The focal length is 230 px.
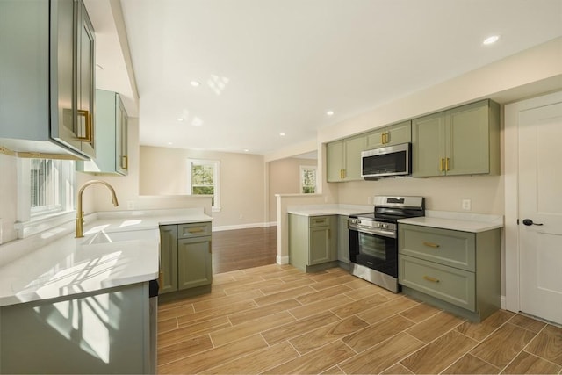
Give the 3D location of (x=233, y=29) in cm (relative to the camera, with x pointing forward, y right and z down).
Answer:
(176, -36, -120)

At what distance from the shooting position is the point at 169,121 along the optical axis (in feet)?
13.4

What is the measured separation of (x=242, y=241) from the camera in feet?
18.0

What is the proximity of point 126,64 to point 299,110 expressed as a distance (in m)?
2.24

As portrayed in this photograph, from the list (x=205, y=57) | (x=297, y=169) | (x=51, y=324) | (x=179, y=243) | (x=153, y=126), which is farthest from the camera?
(x=297, y=169)

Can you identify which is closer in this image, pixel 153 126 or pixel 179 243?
pixel 179 243

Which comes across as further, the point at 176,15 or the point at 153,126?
the point at 153,126

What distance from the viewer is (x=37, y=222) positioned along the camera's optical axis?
59.4 inches

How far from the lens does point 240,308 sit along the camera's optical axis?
8.05 feet

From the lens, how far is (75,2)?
110 centimetres

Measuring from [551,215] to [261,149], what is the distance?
5.80 m

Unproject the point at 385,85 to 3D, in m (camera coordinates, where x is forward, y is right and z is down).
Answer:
(2.68, 1.21, -1.18)

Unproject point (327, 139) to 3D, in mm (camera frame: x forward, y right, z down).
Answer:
(4227, 862, -886)

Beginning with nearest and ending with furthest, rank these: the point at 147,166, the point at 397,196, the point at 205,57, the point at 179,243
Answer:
the point at 205,57
the point at 179,243
the point at 397,196
the point at 147,166

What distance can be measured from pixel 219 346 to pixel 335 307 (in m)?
1.23

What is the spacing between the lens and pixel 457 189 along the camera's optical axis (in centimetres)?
281

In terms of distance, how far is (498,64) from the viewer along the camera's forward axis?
2162 millimetres

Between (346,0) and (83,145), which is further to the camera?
(346,0)

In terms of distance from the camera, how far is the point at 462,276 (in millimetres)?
2240

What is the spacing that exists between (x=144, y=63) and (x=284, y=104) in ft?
5.72

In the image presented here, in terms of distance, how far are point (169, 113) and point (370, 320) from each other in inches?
153

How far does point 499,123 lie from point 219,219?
6.37 m

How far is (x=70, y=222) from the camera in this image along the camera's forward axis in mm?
1979
